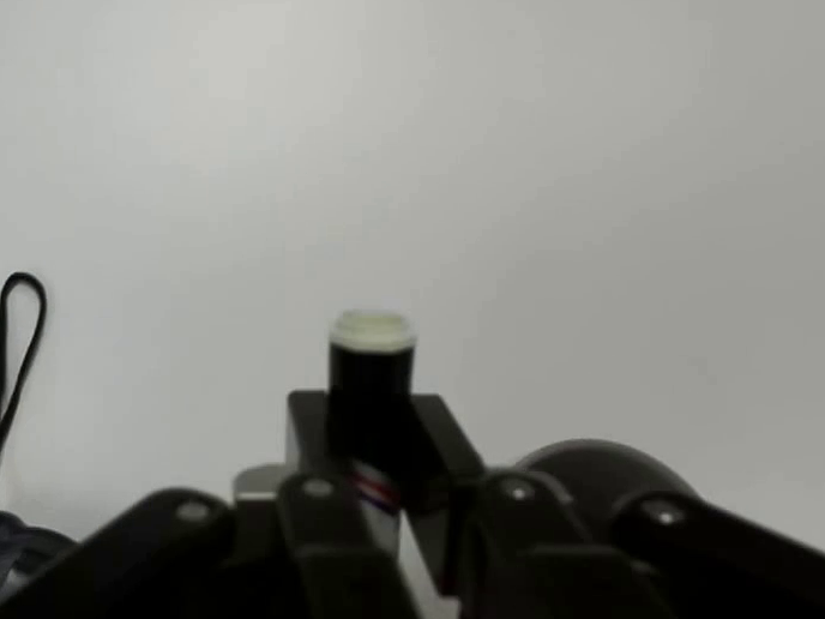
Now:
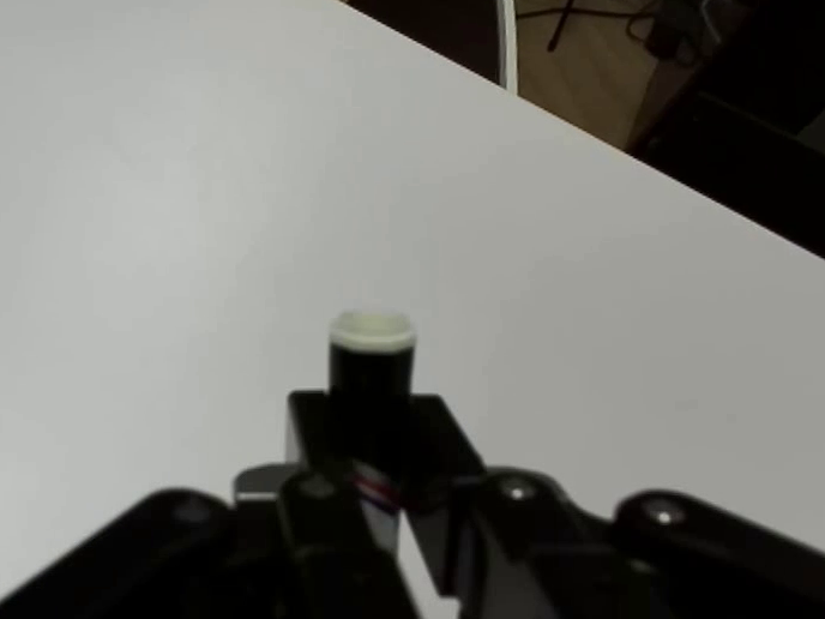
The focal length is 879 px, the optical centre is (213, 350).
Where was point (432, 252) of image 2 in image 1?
[661, 1]
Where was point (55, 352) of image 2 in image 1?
[253, 105]
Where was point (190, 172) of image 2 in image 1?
out of view
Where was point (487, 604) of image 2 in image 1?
on the gripper
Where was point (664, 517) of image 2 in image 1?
on the gripper
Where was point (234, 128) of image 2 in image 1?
out of view
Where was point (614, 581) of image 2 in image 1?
on the gripper
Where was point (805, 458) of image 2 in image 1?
out of view
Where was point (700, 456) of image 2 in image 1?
out of view
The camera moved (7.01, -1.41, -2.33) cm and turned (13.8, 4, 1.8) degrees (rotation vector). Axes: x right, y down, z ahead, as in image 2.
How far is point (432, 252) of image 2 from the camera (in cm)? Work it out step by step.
Same point in image 1: (661, 1)
Lens distortion: small
With the camera's turn undone = (661, 1) rotated by (-13.8, -4, -1.8) degrees = (554, 224)
Parallax in x = 554 − 432 = 122 px
Pixels from centre = 554 − 213 = 341 px
Depth = (focal length × move right − pixels from centre × move ahead) / parallax = (879 × 7.01 − 341 × (-2.33)) / 122 = (6161.79 − (-794.53)) / 122 = 6956.32 / 122 = 57.0 cm
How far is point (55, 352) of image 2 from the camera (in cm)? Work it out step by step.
Same point in image 1: (253, 105)
Lens distortion: small
With the camera's turn undone = (253, 105) rotated by (-13.8, -4, -1.8) degrees = (187, 323)
Parallax in x = 187 − 55 = 132 px
Pixels from centre = 187 − 213 = -26 px
Depth = (focal length × move right − pixels from centre × move ahead) / parallax = (879 × 7.01 − (-26) × (-2.33)) / 132 = (6161.79 − 60.58) / 132 = 6101.21 / 132 = 46.2 cm
